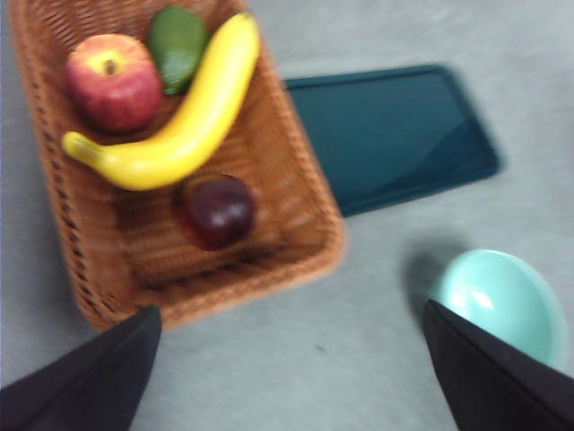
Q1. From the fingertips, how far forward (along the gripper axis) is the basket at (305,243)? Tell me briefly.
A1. Estimated 8.2 inches.

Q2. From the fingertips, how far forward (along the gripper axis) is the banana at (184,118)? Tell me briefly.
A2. Estimated 9.3 inches.

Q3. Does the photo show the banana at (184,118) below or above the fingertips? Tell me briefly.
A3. The banana at (184,118) appears above the fingertips in the photo.

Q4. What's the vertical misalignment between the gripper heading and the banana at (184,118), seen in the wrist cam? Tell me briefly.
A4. Moving 1.2 inches up aligns it.

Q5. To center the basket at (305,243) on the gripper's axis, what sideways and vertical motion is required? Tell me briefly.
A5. The gripper should go 0.3 inches right and 2.8 inches down.

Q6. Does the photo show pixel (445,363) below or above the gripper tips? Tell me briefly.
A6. In the photo, pixel (445,363) is below the gripper tips.

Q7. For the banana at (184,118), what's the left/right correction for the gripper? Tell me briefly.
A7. Should be 3.6 inches left.

